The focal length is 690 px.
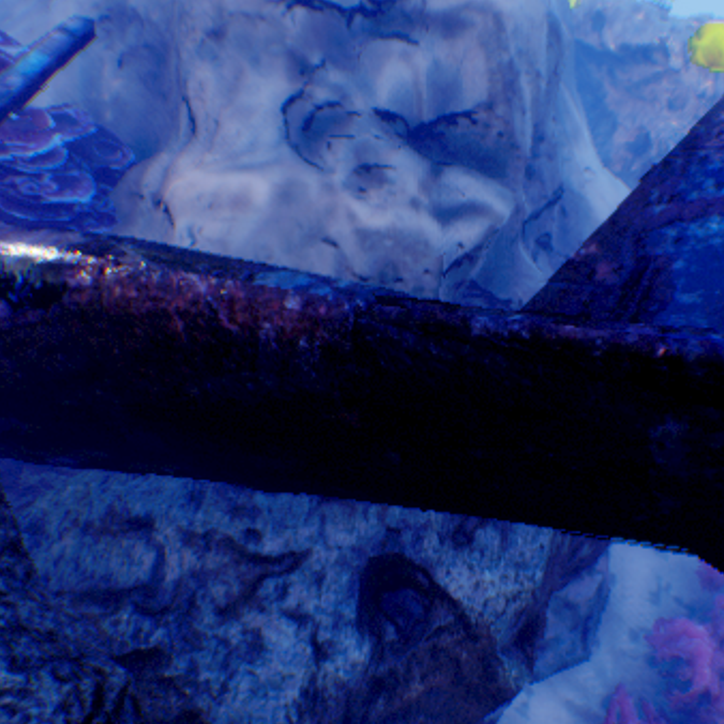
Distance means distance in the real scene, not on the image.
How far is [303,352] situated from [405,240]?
3.69m

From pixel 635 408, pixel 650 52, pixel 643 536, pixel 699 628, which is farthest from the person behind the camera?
pixel 650 52

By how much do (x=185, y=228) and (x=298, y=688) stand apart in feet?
11.7

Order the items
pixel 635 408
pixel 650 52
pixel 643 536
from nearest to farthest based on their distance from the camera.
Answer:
pixel 635 408 → pixel 643 536 → pixel 650 52

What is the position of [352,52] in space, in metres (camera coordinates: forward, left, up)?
(6.11, 0.04, 2.63)

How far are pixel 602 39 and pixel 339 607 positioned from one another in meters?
10.6

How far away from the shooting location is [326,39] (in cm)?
619

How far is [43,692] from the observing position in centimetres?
208

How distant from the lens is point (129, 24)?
23.7 ft

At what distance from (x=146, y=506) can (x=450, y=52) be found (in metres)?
4.45

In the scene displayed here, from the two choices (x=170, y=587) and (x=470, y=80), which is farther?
(x=470, y=80)

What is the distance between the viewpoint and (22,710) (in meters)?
2.01

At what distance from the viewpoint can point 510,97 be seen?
19.3 feet

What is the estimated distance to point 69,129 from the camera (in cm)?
592

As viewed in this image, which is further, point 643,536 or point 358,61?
point 358,61

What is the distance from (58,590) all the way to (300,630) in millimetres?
1142

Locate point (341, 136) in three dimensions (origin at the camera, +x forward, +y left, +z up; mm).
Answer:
(5833, 125, 1837)

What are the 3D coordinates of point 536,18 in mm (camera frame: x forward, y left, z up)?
(5996, -1546, 2958)

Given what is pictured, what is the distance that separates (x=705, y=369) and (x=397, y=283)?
170 inches

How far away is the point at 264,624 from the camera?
326 centimetres

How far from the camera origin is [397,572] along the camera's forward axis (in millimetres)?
3618

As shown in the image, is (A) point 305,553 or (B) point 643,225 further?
(A) point 305,553

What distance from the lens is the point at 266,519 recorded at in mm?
3617
